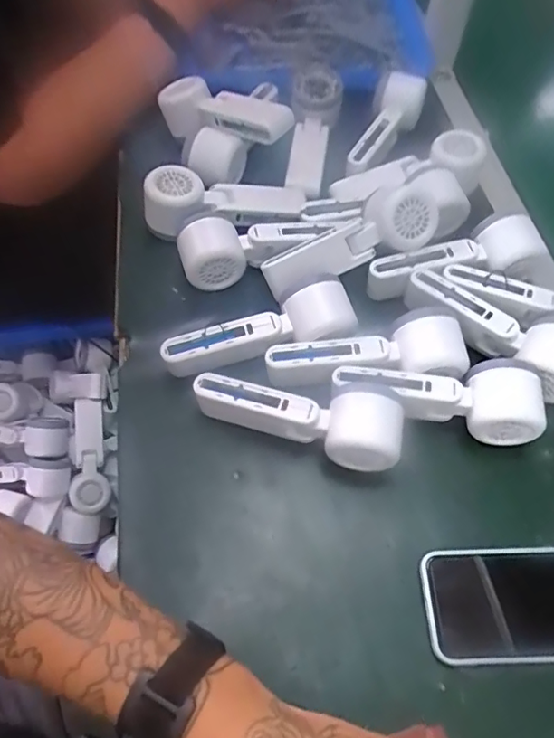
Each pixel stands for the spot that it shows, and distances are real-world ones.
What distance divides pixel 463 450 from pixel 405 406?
0.065m

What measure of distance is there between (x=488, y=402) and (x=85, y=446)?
56.6 centimetres

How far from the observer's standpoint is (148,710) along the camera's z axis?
280 millimetres

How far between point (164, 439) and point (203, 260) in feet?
0.523

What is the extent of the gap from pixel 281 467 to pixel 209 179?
0.297 m

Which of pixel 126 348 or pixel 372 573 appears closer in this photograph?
pixel 372 573

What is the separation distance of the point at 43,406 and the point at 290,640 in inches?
24.18

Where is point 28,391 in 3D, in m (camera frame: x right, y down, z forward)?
(-0.386, 0.034, 0.844)

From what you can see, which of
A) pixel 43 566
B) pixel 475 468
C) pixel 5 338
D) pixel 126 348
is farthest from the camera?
pixel 5 338

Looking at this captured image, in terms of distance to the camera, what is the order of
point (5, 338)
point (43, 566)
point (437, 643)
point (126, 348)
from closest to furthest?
point (43, 566)
point (437, 643)
point (126, 348)
point (5, 338)

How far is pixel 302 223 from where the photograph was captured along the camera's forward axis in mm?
513

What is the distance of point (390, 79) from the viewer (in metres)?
0.591

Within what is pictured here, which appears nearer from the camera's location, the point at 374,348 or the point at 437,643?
the point at 437,643

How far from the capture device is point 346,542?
1.346 feet

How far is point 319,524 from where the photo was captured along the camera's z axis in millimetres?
417

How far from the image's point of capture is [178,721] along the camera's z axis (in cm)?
27.5

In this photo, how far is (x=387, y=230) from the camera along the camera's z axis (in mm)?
488

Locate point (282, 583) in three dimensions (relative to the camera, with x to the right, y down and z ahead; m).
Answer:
(0.004, 0.157, 0.398)

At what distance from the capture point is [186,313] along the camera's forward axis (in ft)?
1.712

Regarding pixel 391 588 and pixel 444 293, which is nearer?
pixel 391 588

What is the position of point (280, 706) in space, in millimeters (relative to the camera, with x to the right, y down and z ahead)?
(2, 186, 300)

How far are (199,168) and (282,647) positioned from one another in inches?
17.06

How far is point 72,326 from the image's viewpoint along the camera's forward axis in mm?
837
